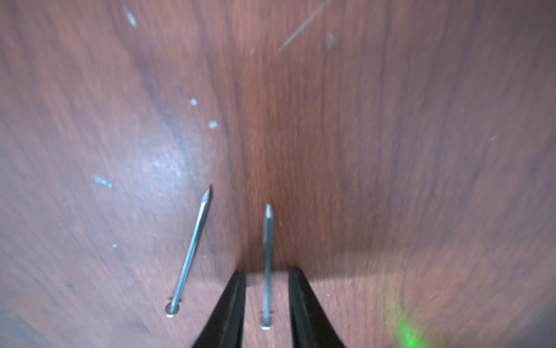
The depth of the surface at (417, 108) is 6.1 centimetres.
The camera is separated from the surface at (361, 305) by 10.8 centimetres.
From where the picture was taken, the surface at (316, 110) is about 6.0 centimetres away.
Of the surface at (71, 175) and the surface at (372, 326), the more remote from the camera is the surface at (372, 326).
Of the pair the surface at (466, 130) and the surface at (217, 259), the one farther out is the surface at (217, 259).
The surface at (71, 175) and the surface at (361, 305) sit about 14.4 centimetres from each other.
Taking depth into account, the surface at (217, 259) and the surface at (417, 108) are 9.2 centimetres apart.
